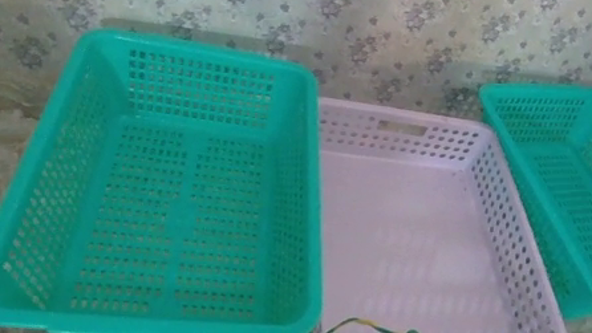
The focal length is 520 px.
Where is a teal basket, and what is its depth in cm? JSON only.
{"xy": [159, 215], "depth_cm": 56.5}
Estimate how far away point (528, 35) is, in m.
0.740
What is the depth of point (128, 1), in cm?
59.4
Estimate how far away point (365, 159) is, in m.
0.708
